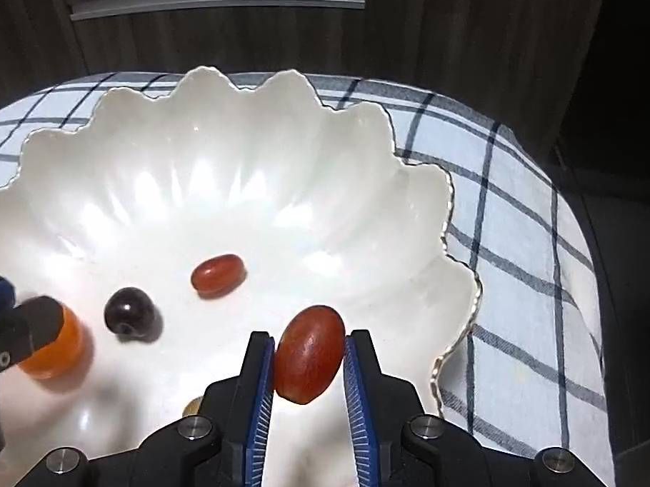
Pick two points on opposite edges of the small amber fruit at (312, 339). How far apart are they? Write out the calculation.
True size ≈ 2.8 cm
Edges: (292, 402), (324, 306)
Size in the image = √((324 − 292)² + (402 − 306)²) = 101 px
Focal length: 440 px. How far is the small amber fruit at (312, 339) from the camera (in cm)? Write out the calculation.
Distance = focal length × true size / size in the image = 440 × 2.8 / 101 = 12.2 cm
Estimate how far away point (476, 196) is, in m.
0.28
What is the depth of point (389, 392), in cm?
9.2
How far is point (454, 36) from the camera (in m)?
0.68
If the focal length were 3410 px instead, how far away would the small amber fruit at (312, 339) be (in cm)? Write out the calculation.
Distance = focal length × true size / size in the image = 3410 × 2.8 / 101 = 94.5 cm
